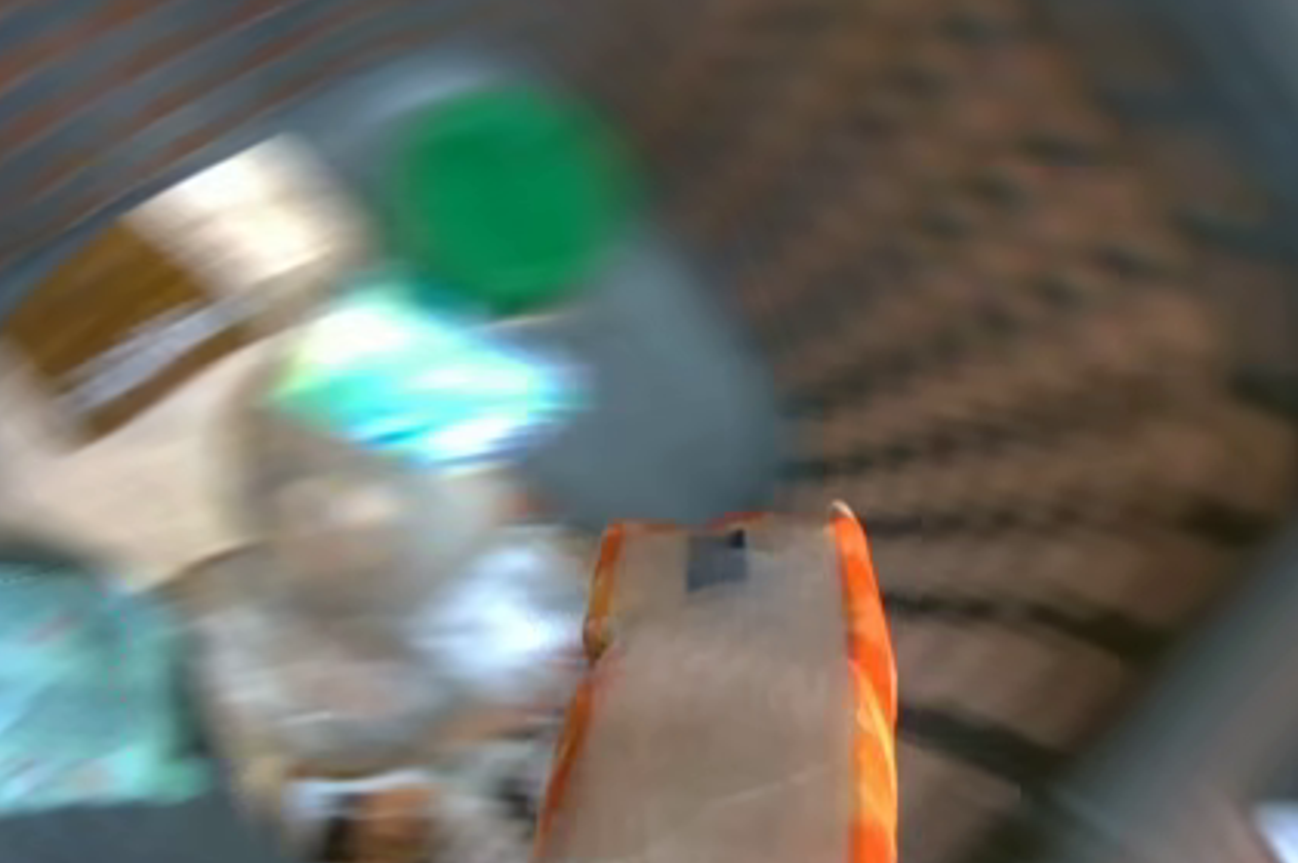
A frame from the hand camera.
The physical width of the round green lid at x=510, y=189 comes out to 68 millimeters.
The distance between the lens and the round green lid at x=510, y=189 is 309 millimeters.
